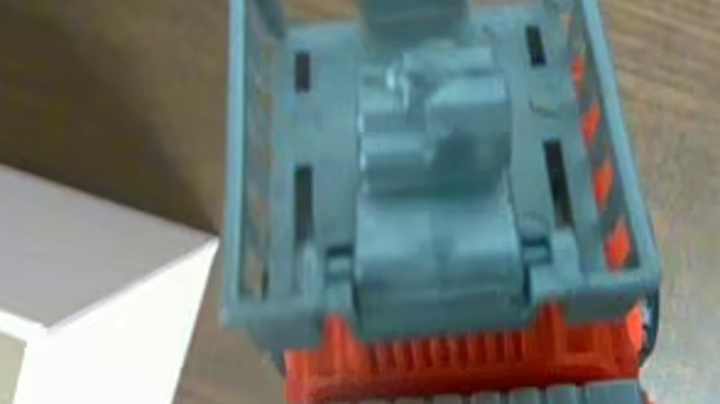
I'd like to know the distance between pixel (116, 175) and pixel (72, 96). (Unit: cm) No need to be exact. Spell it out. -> three centimetres
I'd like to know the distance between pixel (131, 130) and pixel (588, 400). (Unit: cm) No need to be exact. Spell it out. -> twenty-two centimetres
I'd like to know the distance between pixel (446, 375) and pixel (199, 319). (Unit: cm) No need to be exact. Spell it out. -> twenty-one centimetres
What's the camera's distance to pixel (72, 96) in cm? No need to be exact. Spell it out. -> twenty-eight centimetres
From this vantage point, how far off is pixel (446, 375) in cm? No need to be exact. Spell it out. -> eight centimetres
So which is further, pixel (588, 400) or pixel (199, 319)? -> pixel (199, 319)
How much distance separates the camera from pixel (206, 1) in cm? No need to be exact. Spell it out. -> twenty-seven centimetres
